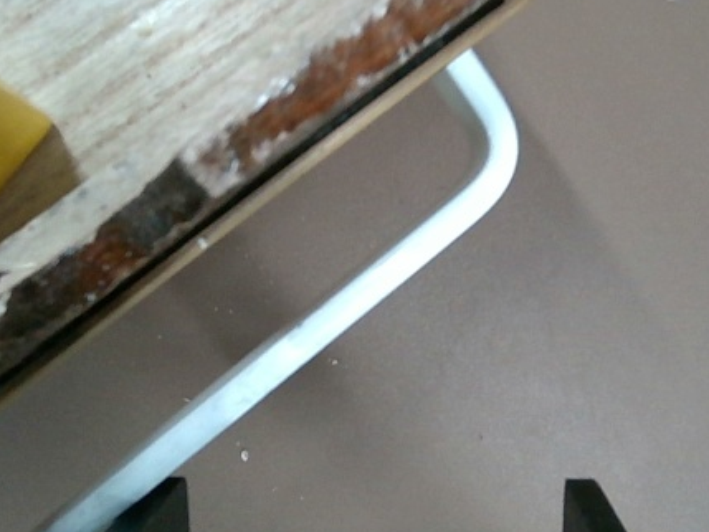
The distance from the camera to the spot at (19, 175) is 0.170 meters.
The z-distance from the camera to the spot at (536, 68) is 0.290 meters.
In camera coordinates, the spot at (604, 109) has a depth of 0.295 meters.
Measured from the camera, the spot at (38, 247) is 0.116 meters away.
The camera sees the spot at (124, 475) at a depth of 0.136 meters.
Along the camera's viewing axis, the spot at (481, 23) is 0.126 meters out.
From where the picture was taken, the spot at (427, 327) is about 0.285 meters away.
